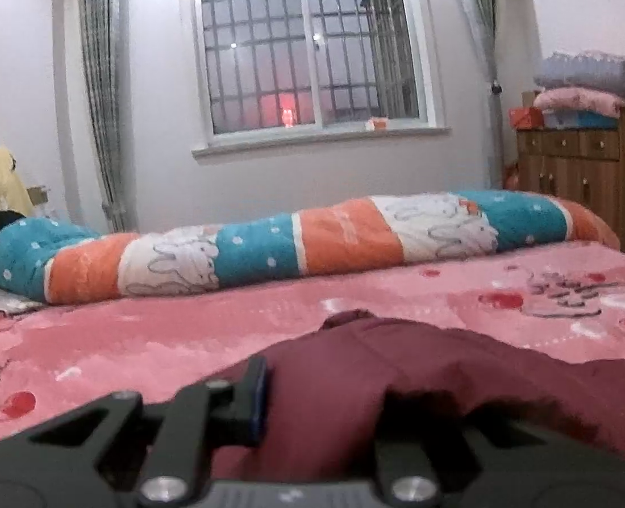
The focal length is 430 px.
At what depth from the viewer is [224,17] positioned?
2.313m

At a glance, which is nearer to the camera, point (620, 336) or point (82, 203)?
point (620, 336)

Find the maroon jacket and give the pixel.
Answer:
(492, 378)

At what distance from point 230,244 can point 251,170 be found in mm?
1402

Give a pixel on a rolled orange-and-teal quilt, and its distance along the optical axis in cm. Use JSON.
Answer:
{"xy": [294, 236], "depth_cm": 105.7}

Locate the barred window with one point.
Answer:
(304,37)

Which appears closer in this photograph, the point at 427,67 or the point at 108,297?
the point at 108,297

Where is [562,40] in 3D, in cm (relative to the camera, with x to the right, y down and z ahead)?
(138.6, -117.8, 182.8)

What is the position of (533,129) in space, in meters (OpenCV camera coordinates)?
(1.149, -0.649, 1.928)

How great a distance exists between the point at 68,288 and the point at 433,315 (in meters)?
0.896

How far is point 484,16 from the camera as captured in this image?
6.777 feet

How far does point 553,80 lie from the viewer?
157.7 centimetres

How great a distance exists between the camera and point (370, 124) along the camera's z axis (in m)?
2.329

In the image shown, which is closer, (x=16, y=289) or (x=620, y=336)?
(x=620, y=336)

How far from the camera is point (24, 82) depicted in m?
1.644

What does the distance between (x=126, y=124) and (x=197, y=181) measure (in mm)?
565

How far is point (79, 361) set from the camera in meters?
0.661

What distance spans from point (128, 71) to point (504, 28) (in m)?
2.257

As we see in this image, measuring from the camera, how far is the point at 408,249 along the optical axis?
1.031m

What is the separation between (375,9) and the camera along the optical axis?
235.6 cm
